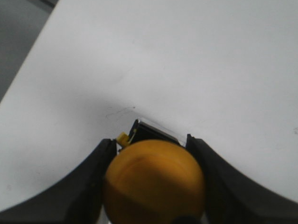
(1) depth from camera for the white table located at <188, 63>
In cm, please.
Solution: 19.2 centimeters
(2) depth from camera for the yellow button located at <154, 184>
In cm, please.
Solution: 8.7 centimeters
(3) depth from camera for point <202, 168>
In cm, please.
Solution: 9.0 centimeters
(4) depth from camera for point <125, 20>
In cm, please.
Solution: 18.3 centimeters
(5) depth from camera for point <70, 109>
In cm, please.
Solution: 18.1 centimeters
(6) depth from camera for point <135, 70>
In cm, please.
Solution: 18.6 centimeters
